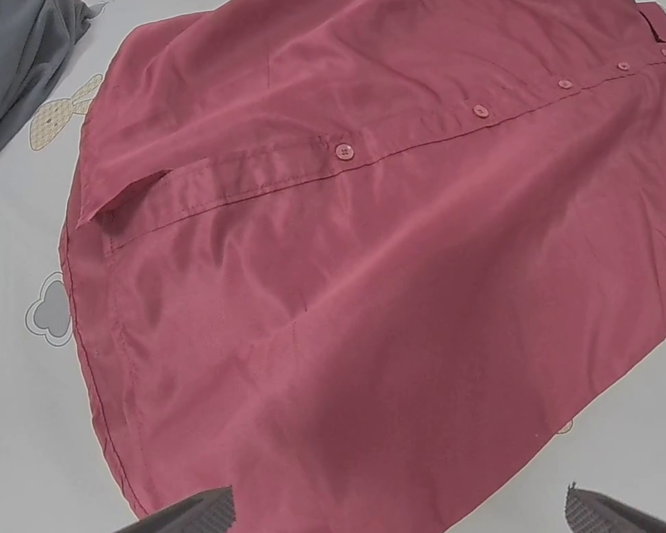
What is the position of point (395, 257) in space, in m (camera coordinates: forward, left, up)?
(0.183, -0.032, 0.005)

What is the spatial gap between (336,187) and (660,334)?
0.761 ft

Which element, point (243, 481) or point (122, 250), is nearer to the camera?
point (243, 481)

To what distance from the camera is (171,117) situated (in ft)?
0.75

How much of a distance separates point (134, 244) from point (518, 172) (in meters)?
0.24

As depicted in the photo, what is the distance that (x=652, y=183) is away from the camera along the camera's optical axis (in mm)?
211

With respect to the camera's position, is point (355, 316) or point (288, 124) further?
point (288, 124)

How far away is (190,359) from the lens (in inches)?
7.02

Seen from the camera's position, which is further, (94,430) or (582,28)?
(582,28)

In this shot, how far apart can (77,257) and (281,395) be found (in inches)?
6.47

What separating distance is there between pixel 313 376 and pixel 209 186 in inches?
5.06

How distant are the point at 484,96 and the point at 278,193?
0.560ft

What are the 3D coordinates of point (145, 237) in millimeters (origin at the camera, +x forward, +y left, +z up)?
(206, 112, 19)

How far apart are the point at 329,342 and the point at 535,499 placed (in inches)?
5.68

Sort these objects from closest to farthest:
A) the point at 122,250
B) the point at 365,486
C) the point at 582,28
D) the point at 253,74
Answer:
the point at 365,486 < the point at 122,250 < the point at 253,74 < the point at 582,28

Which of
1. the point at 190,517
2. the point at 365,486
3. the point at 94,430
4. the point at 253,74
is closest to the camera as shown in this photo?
the point at 190,517

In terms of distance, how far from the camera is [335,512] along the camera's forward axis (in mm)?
144

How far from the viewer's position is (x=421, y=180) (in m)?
0.22

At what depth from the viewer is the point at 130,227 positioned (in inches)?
8.27

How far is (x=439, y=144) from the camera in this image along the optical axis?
0.739 feet

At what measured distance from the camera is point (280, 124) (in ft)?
0.71

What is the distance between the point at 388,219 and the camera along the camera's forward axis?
206mm

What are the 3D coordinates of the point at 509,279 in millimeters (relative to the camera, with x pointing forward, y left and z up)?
(184, -99, -5)
